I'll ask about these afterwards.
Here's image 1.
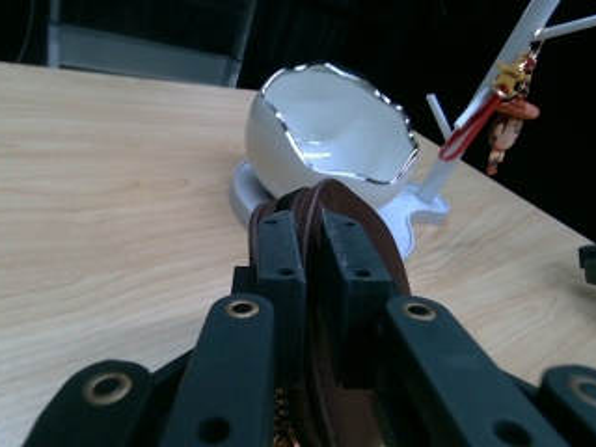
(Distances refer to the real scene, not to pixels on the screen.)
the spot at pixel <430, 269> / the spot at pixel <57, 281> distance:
29.0 centimeters
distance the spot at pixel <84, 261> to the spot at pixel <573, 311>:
41.4 centimeters
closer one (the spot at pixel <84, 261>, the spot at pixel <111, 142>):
the spot at pixel <84, 261>
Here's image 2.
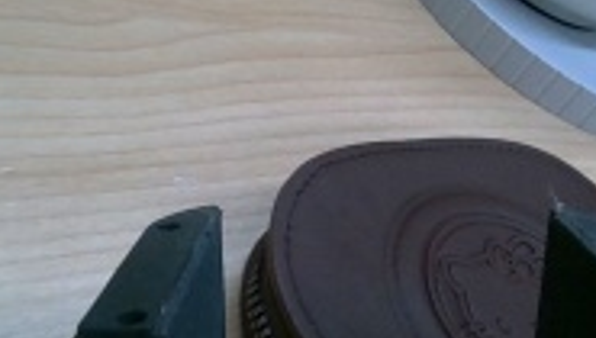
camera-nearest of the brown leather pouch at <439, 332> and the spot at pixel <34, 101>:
the brown leather pouch at <439, 332>
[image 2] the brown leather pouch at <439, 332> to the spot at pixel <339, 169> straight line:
4.1 centimeters
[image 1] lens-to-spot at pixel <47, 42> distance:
137.6 centimeters
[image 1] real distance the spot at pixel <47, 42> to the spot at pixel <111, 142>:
140.1 centimeters
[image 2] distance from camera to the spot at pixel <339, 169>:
14.9 centimeters
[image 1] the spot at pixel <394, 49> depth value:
152.2 centimeters
